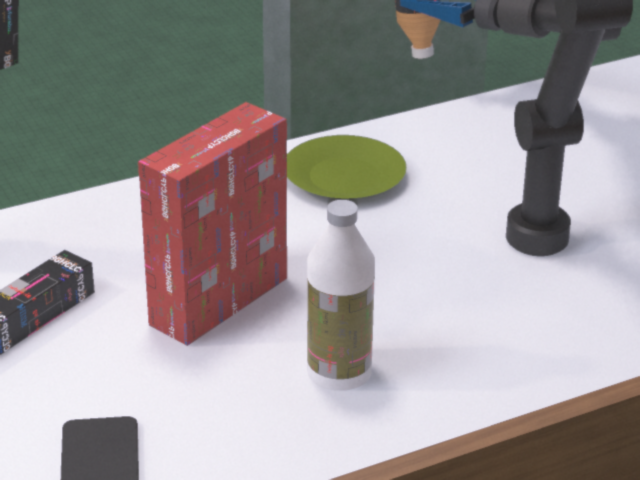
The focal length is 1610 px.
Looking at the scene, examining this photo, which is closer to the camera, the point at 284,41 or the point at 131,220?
the point at 131,220

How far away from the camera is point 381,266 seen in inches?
73.38

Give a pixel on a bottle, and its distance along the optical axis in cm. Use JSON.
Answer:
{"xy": [417, 29], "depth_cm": 221.1}

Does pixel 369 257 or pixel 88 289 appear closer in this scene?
pixel 369 257

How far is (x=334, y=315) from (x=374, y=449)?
14.0 cm

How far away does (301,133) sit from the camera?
3.340 metres

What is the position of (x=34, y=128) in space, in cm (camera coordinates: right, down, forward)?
(-70.2, -27.4, 395.8)

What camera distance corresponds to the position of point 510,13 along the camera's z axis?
2.075 meters

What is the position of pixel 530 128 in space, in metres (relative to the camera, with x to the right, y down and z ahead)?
(0.235, -0.124, 1.795)

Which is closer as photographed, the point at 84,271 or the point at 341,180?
the point at 84,271

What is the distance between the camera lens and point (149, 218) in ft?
5.505

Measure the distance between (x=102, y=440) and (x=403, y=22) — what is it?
0.862m

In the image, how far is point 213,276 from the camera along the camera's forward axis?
1.724m

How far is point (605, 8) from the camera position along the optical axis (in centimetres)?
163.3

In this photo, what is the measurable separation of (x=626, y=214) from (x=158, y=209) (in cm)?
61.8

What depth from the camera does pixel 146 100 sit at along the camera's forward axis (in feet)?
13.392

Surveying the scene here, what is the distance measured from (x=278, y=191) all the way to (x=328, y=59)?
1547 mm

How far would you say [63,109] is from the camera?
13.252 ft
